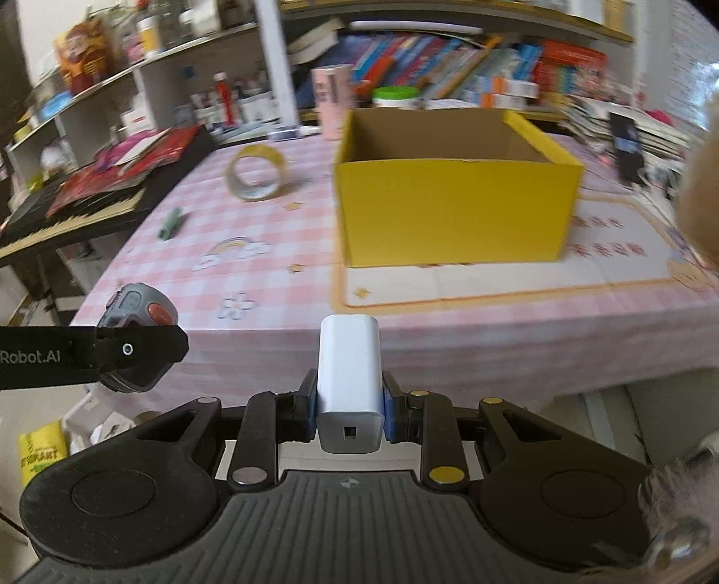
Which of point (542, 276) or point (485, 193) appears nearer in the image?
point (485, 193)

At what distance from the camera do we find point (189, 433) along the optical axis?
6.8 centimetres

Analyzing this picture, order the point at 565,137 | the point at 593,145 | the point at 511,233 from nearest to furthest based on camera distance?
the point at 511,233 → the point at 593,145 → the point at 565,137

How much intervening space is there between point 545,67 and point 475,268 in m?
0.75

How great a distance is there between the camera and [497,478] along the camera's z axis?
5.3 cm

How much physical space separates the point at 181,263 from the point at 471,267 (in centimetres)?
35.4

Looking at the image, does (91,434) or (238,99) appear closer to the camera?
(238,99)

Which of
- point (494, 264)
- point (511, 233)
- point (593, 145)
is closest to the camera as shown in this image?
point (511, 233)

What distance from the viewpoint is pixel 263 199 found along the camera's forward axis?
0.49m

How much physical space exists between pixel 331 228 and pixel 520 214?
0.738ft

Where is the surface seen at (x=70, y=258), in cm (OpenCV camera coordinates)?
(-122.5, -17.8, 111.3)

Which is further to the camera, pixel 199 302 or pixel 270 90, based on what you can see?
pixel 270 90

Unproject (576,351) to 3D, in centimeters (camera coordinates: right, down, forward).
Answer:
(25.3, 5.9, 30.4)

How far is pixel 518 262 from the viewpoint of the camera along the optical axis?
0.33 m

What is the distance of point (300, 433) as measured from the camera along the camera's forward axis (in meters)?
0.09

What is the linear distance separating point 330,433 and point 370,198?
22.8 cm

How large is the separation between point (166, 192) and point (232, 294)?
1.329ft

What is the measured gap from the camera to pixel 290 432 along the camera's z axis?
3.59 inches

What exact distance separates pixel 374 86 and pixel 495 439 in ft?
2.76

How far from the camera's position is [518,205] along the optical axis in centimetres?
28.0

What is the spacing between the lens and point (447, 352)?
30.5cm

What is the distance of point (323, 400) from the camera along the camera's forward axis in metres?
0.11

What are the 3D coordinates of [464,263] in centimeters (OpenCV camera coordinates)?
(12.4, -3.7, 33.8)
